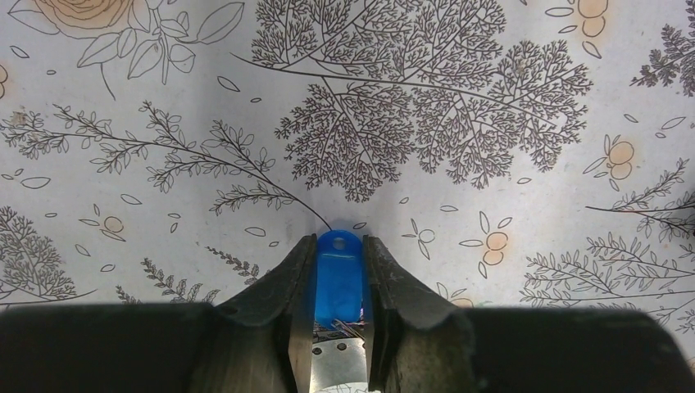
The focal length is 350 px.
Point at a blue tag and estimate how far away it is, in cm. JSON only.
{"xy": [338, 258], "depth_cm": 14.7}
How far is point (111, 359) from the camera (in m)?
0.030
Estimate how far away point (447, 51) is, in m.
0.129
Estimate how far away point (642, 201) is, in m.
0.151
